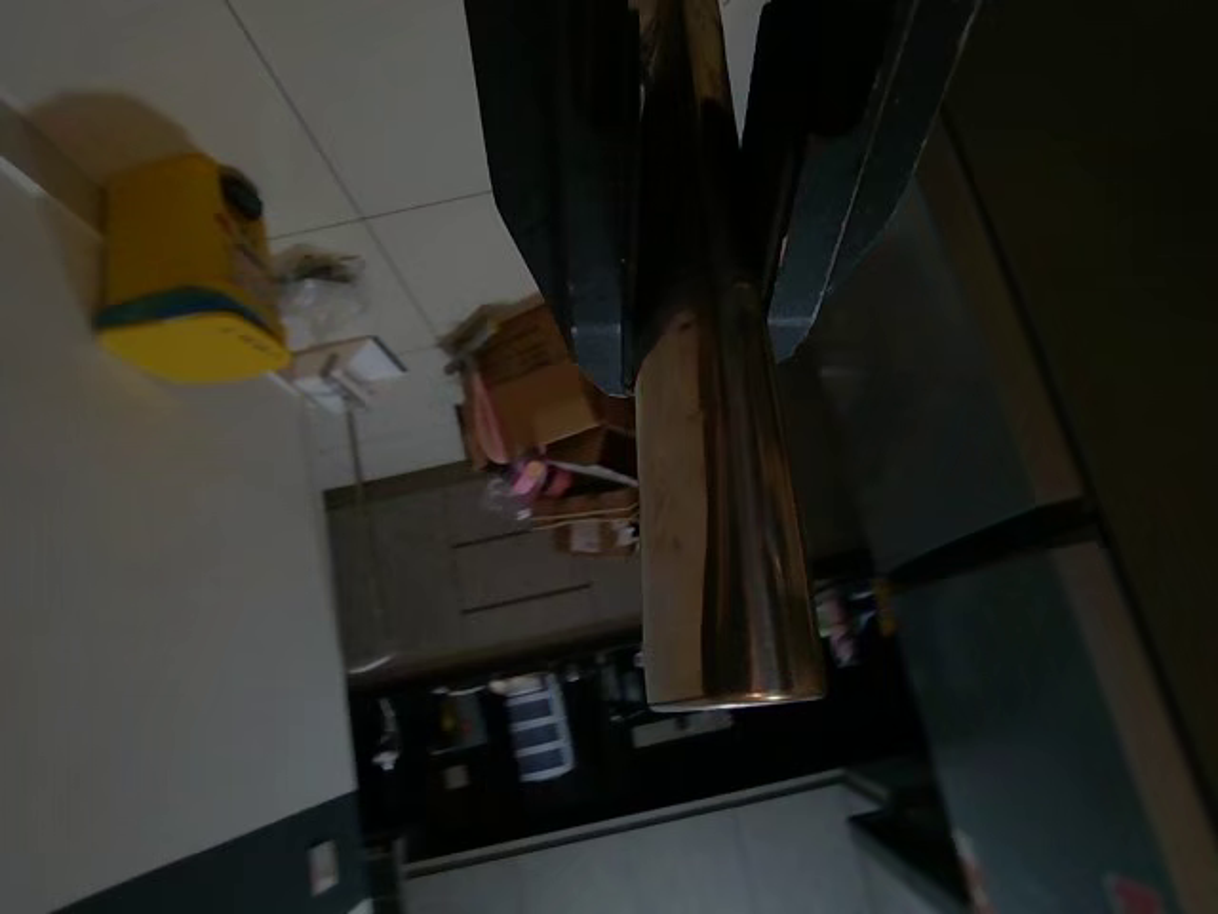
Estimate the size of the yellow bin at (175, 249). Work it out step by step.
Real size ≈ 28.7 cm
Edges: (159, 162), (199, 381)
Apparent size = √((199 − 159)² + (381 − 162)²) = 223 px
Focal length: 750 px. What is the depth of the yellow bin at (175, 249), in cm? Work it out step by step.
Distance = focal length × real size ÷ apparent size = 750 × 28.7 ÷ 223 = 96.5 cm
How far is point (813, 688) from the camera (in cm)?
7.0
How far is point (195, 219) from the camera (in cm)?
94.5
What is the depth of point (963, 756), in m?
0.894
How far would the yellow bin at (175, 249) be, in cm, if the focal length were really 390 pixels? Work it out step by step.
Distance = focal length × real size ÷ apparent size = 390 × 28.7 ÷ 223 = 50.2 cm
